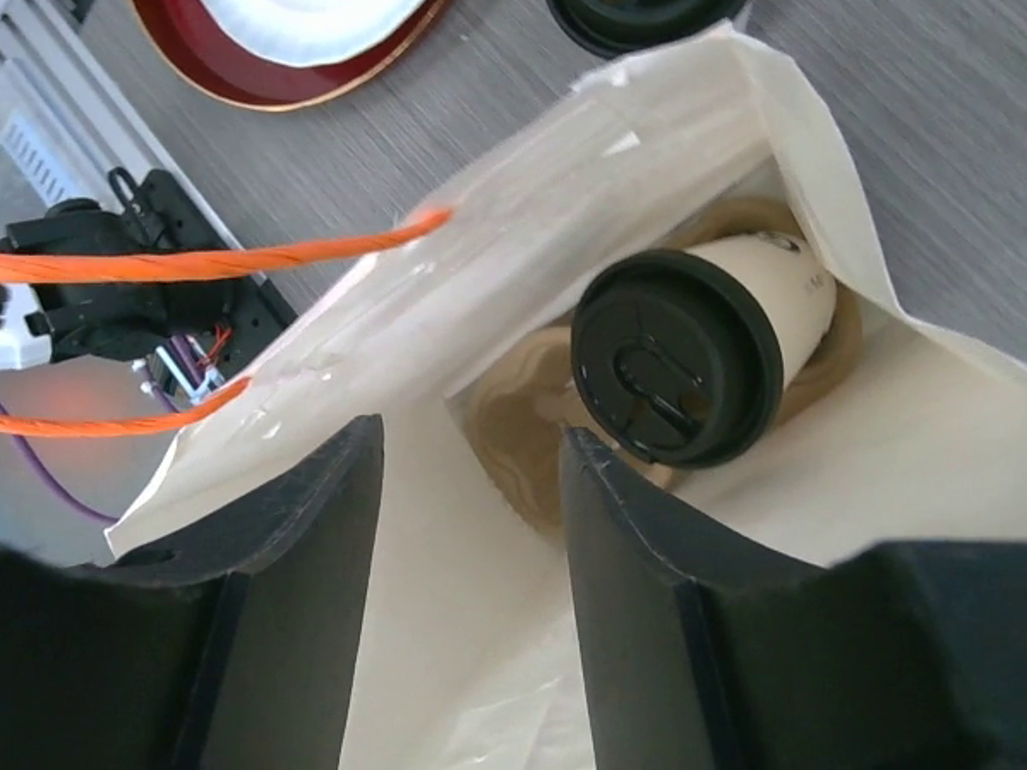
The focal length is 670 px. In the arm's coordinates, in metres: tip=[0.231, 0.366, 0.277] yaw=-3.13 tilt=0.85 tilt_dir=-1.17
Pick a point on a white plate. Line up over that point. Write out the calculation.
White plate: pixel (297, 6)
Going straight down, the gripper lands at: (602, 372)
Offset right in the picture ≈ -0.218 m
Offset up in the picture ≈ 0.206 m
Picture right, in the arm's axes = (cos(yaw), sin(yaw)) = (cos(-3.13), sin(-3.13)) = (-1.000, -0.012)
Picture up, in the arm's axes = (-sin(yaw), cos(yaw)) = (0.012, -1.000)
Move = offset right × picture right + offset up × picture up = -0.218 × (-1.000, -0.012) + 0.206 × (0.012, -1.000) = (0.220, -0.203) m
Goal = tip + move = (0.231, 0.366) + (0.220, -0.203) = (0.451, 0.163) m
Distance to move = √(0.220² + (-0.203)²) = 0.299 m
Already lined up (within 0.02 m)? 0.299 ≥ 0.02, so no
